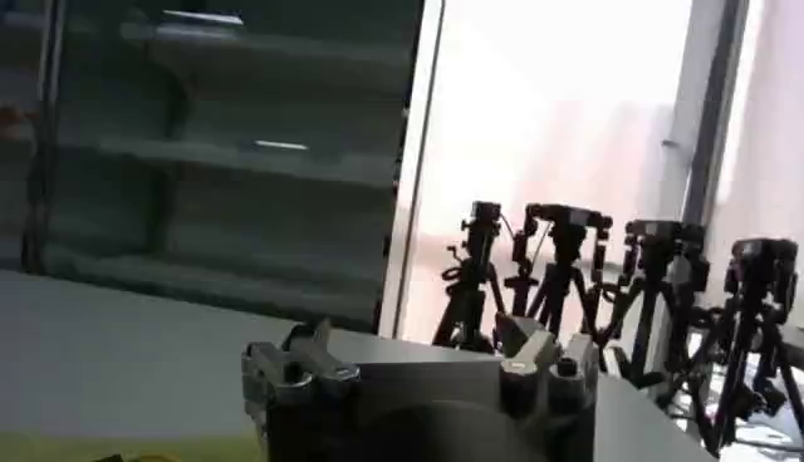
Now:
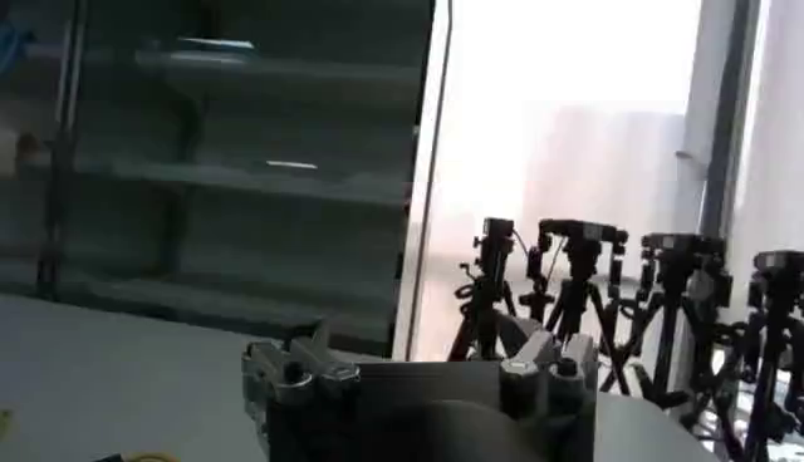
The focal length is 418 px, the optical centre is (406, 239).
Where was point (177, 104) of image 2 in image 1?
[164, 80]
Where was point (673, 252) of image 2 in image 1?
[656, 239]
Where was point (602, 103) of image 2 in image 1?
[592, 89]
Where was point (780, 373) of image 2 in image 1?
[750, 355]
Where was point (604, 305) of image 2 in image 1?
[587, 289]
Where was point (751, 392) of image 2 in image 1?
[723, 373]
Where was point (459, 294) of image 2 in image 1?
[445, 275]
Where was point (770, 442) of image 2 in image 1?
[741, 422]
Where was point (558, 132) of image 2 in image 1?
[548, 117]
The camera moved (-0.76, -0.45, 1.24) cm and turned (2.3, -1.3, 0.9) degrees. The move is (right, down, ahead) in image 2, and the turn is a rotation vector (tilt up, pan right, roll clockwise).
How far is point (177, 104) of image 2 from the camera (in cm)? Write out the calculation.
Same point in image 1: (164, 80)
Lens distortion: small
Corrected for the turn = (164, 80) rotated by (-2.3, 1.3, -0.9) degrees = (177, 104)
Disparity in x = 177 - 177 = 0 px, too small to triangulate
Estimated depth ≈ 149.0 cm
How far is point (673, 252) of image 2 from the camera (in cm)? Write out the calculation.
Same point in image 1: (656, 239)
Lens distortion: small
Corrected for the turn = (656, 239) rotated by (-2.3, 1.3, -0.9) degrees = (669, 252)
Disparity in x = 669 - 673 = -4 px, too small to triangulate
Estimated depth ≈ 117.9 cm
